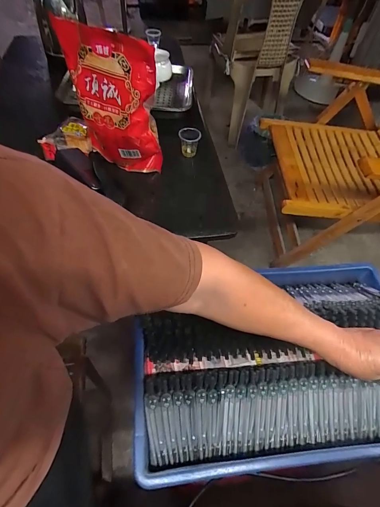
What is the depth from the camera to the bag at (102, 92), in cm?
60.4
